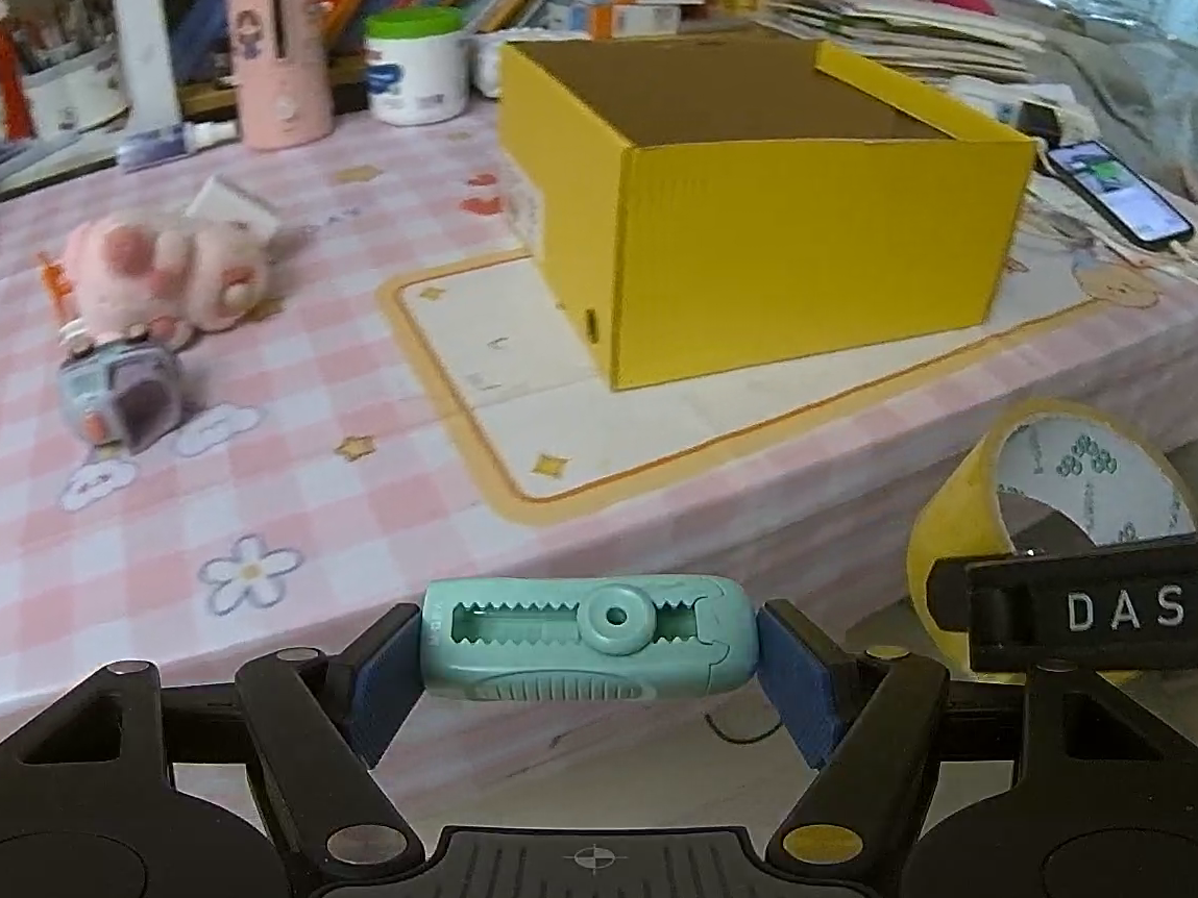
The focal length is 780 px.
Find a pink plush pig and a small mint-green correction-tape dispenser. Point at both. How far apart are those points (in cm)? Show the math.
Pink plush pig: at (169, 276), depth: about 33.7 cm
Small mint-green correction-tape dispenser: at (633, 633), depth: about 13.0 cm
Difference in the image plane: about 24.4 cm
Depth difference = 33.7 - 13.0 = 20.7 cm
Straight-line distance = sqrt(difference in the image plane^2 + depth difference^2) = sqrt(24.4^2 + 20.7^2) = 32.0 cm
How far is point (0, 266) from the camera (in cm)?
45.8
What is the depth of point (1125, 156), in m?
1.241
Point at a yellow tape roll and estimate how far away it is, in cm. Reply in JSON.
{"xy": [1061, 455], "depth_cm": 20.3}
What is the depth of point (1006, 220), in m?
0.370
